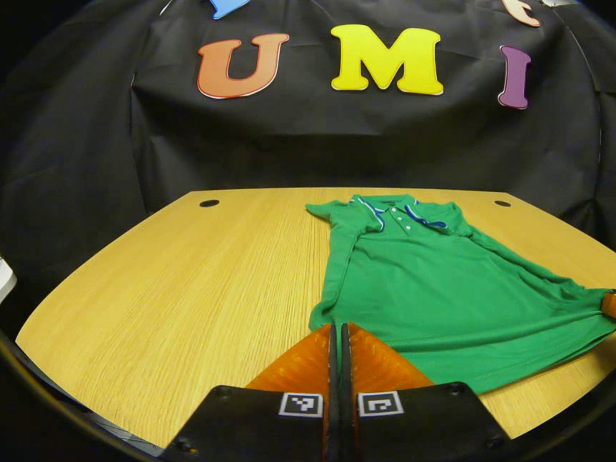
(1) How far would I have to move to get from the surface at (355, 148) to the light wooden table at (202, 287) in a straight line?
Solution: It comes to 59.5 cm.
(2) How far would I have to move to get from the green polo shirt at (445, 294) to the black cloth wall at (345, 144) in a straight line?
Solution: It comes to 56.9 cm.
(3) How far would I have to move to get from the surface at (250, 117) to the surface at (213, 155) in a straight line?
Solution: It comes to 18.6 cm.
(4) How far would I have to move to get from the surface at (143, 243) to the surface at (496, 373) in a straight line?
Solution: It comes to 57.9 cm.
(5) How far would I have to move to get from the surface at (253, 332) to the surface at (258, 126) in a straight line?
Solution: It comes to 65.7 cm.
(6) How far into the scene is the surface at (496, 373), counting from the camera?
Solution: The camera is 10.4 cm from the surface at (496, 373).
